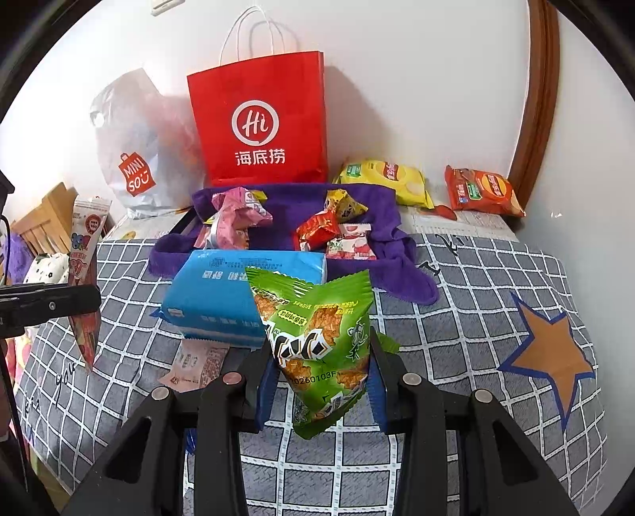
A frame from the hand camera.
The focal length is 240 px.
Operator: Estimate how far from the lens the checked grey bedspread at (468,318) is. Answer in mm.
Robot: Depth: 237 mm.
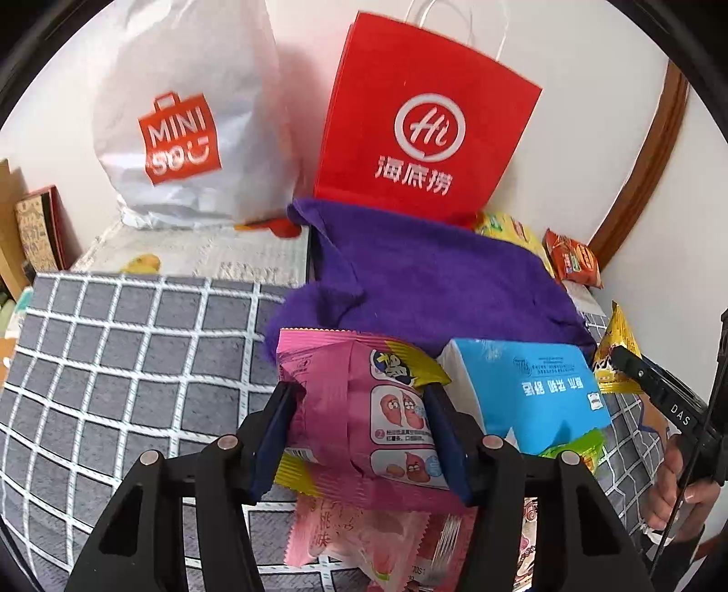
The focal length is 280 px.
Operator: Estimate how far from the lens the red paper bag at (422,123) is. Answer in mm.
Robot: Depth: 250 mm.
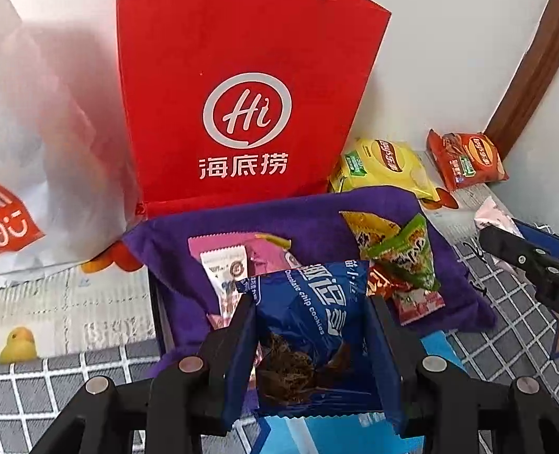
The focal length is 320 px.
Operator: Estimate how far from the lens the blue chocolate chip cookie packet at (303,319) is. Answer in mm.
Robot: Depth: 107 mm.
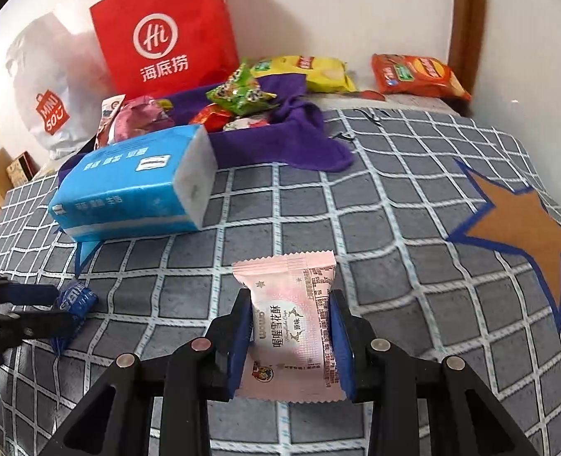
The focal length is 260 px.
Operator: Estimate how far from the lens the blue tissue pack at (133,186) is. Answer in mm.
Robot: Depth: 155 mm.
